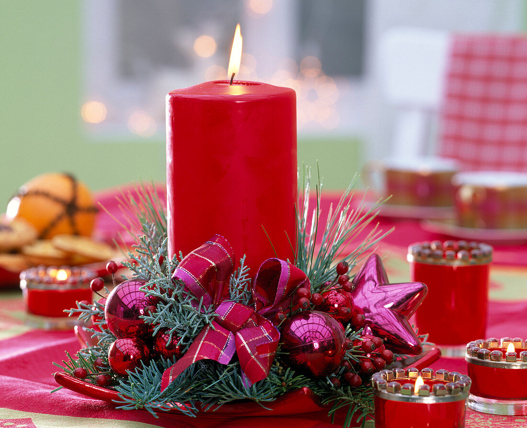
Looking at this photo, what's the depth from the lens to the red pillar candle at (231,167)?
The z-distance from the camera to the red pillar candle at (231,167) is 23.6 inches.
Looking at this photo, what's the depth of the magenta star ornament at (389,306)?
The z-distance from the camera to the magenta star ornament at (389,306) is 25.1 inches.
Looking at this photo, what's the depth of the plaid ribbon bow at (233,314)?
The z-distance from the camera to the plaid ribbon bow at (233,314) is 23.2 inches.
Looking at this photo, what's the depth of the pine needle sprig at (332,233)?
The z-distance from the camera to the pine needle sprig at (332,233) is 26.6 inches.
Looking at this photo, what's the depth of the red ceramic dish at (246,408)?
The z-distance from the camera to the red ceramic dish at (246,408) is 22.9 inches.
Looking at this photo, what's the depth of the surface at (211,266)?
The z-distance from the camera to the surface at (211,266) is 22.9 inches.
